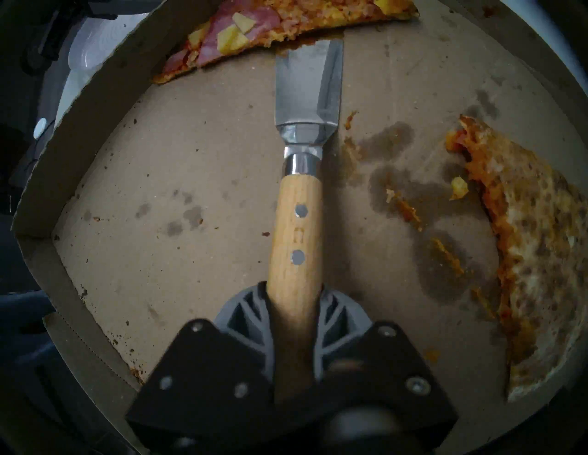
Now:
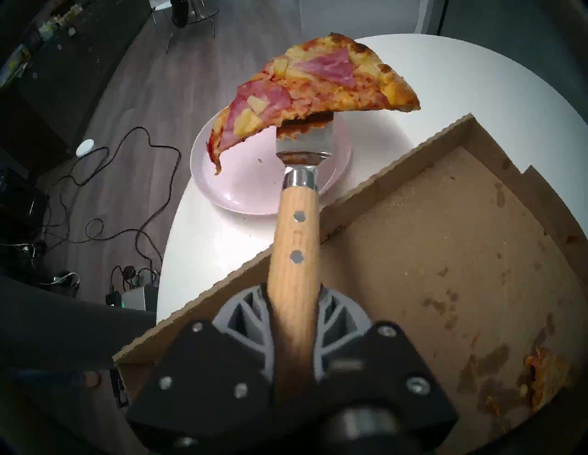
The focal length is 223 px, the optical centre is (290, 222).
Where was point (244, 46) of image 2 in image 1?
out of view
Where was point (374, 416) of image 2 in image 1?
on the gripper
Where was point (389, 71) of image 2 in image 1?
out of view
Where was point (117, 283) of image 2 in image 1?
hidden
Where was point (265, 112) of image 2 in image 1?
moved
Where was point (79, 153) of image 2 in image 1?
[36, 139]
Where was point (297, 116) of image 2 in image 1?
moved
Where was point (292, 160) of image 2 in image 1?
moved
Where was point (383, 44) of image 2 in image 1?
out of view
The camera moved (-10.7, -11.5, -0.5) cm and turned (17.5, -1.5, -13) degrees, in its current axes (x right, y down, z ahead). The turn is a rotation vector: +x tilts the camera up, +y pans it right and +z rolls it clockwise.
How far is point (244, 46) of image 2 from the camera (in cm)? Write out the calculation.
Same point in image 1: out of view, so can't triangulate
Depth by eye ≈ 183.4 cm
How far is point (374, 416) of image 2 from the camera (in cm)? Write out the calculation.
Same point in image 1: it moves with the camera, so can't triangulate
Depth by eye ≈ 4.3 cm
